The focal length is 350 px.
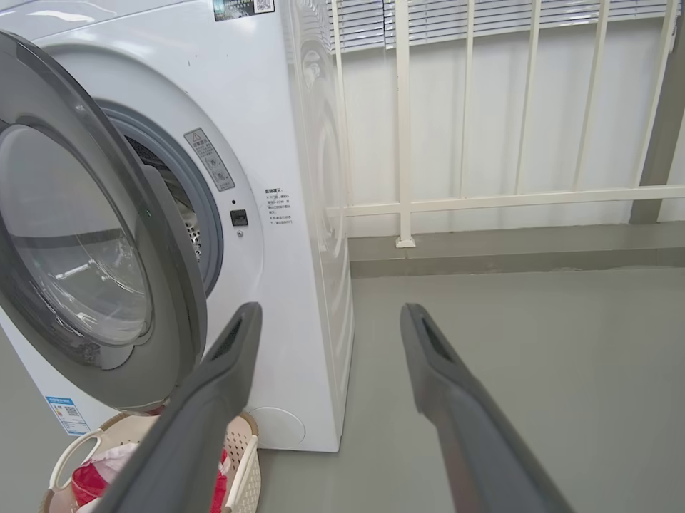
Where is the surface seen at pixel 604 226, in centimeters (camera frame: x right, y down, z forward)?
(97.9, -11.3, 137.8)

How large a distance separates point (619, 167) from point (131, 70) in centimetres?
149.1

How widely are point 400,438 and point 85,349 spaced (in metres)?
0.563

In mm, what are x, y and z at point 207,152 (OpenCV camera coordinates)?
(-170, -130, 438)

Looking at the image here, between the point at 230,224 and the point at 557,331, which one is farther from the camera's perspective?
the point at 557,331

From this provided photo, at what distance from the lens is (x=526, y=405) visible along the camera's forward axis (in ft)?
2.309

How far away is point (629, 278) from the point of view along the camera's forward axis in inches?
44.82

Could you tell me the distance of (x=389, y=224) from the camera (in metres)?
1.470

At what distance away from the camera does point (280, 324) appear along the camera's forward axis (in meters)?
0.502

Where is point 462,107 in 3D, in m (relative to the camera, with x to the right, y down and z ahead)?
(0.411, -0.518, 1.283)

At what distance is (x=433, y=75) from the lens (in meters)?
1.267

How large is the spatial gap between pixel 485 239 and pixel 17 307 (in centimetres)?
136.9

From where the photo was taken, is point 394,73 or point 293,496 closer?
point 293,496

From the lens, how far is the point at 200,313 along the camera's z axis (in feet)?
1.104

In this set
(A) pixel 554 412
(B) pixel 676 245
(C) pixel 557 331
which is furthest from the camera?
(B) pixel 676 245

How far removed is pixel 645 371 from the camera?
2.485ft

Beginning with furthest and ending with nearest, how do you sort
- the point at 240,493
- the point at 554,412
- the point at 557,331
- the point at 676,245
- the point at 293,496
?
the point at 676,245
the point at 557,331
the point at 554,412
the point at 293,496
the point at 240,493

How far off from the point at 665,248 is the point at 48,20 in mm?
1595

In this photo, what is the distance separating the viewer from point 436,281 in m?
1.256

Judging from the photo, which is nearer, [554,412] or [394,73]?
[554,412]

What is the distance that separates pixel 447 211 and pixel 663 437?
100.9cm

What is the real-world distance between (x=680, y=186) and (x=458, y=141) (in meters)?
0.756

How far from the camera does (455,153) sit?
134.5 centimetres
